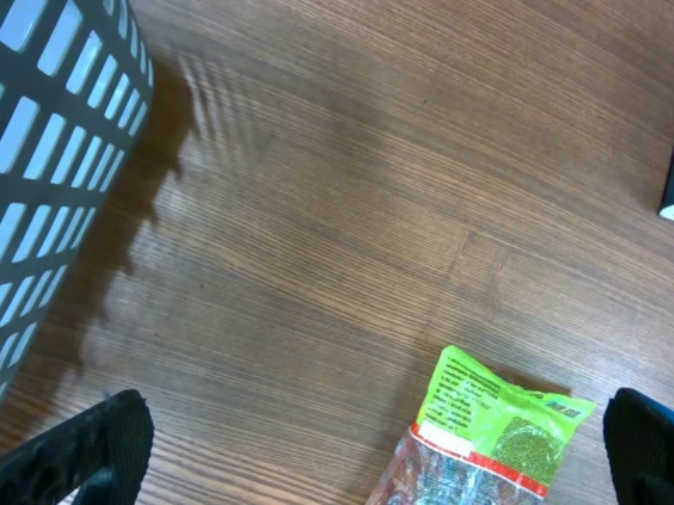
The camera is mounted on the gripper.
From the viewpoint of this photo, the packet at column 480, row 449 is 33.6 cm away.
Pointing the fingers straight at the packet at column 480, row 449 calls for a shift of 7.5 cm to the right and 20.6 cm down.
